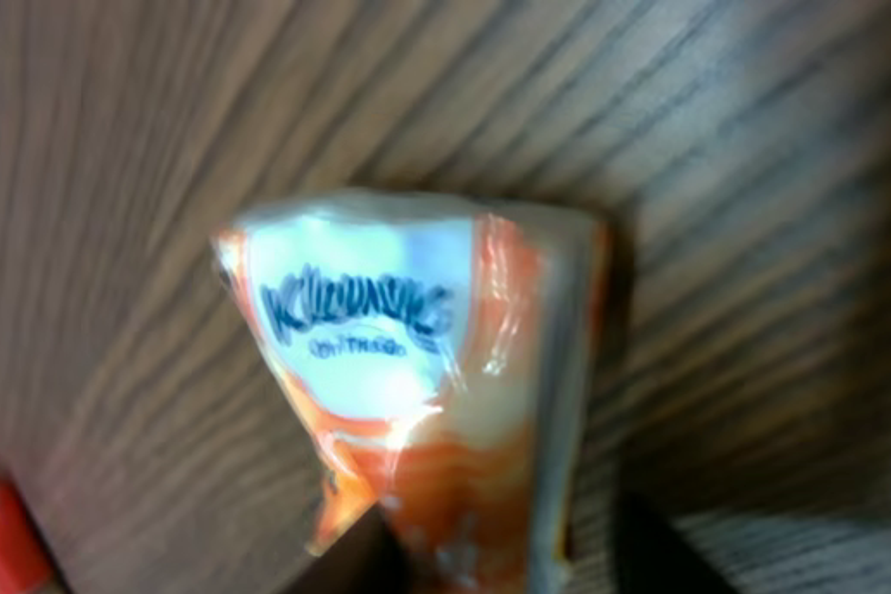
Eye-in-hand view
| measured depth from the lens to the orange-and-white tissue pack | 6.8 cm. |
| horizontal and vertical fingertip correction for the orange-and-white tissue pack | Left: 1.2 cm; up: 4.4 cm. |
